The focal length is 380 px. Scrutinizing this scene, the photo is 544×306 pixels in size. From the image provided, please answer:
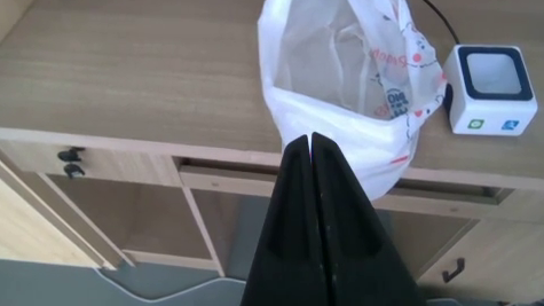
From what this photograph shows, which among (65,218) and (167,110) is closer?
(167,110)

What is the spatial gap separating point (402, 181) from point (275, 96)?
10.57 inches

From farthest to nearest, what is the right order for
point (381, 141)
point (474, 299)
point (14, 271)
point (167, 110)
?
point (14, 271) > point (474, 299) > point (167, 110) > point (381, 141)

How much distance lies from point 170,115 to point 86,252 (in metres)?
0.615

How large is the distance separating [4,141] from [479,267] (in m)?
0.914

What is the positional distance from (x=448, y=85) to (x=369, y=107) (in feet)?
0.379

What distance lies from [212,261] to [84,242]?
1.073 ft

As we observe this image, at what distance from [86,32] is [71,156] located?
0.228m

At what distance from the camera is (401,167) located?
47.3cm

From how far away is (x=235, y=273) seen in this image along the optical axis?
3.737ft

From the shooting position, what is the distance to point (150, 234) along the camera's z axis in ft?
3.525

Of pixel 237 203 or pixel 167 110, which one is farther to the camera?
pixel 237 203

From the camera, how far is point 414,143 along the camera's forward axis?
0.463 meters

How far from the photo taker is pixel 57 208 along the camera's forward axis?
81.1 centimetres

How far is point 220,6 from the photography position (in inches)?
27.65

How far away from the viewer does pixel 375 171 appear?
44.8 centimetres

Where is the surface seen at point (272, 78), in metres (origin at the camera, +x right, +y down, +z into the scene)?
(0.000, -0.092, 0.481)

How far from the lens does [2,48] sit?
24.91 inches

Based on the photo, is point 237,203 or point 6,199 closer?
point 6,199

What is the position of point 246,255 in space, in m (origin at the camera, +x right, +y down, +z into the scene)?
(-0.077, 0.315, 1.178)

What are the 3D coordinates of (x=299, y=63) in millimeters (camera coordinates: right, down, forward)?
(43, -137, 596)

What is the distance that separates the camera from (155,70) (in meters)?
0.601

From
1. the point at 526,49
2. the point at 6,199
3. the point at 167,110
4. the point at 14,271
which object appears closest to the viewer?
the point at 167,110
